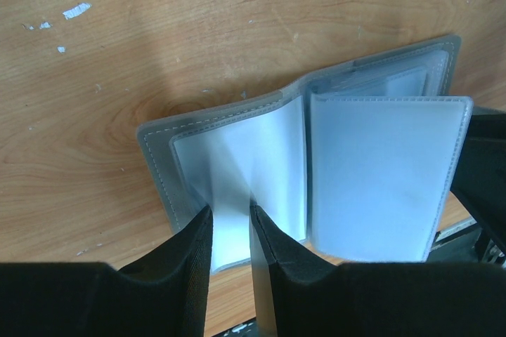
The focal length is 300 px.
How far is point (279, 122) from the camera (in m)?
0.131
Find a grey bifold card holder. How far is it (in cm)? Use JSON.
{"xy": [335, 149], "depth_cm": 14.1}
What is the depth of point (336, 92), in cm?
13.1
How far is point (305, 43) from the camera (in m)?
0.125
